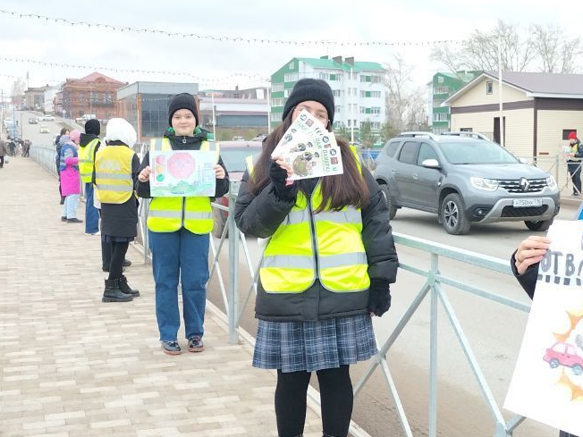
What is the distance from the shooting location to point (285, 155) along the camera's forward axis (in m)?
2.91

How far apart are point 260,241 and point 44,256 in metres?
2.94

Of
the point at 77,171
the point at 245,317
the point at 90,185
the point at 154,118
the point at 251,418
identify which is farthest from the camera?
the point at 154,118

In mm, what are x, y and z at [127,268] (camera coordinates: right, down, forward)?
(-1945, 586, 9366)

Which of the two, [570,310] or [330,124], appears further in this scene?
[330,124]

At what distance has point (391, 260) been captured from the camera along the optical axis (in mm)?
3092

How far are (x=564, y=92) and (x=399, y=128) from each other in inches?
1295

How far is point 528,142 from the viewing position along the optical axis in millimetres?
32597

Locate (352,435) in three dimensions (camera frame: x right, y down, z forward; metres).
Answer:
(0.32, 1.11, 4.01)

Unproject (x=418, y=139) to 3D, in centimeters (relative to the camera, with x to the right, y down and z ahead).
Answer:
(232, -145, 1397)

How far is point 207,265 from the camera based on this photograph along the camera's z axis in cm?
564

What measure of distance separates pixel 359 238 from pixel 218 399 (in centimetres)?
197

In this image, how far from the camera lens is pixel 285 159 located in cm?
290

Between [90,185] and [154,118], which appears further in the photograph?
[154,118]

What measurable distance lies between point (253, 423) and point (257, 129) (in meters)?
64.9

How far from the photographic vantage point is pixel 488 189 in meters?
12.0

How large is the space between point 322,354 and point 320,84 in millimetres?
1090

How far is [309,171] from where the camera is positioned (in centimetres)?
293

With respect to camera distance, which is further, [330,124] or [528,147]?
[528,147]

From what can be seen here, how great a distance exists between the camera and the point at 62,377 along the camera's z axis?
17.0ft

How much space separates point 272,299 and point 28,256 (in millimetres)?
8248

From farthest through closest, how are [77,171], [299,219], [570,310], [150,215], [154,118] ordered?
[154,118]
[77,171]
[150,215]
[299,219]
[570,310]

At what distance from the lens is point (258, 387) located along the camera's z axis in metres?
4.86
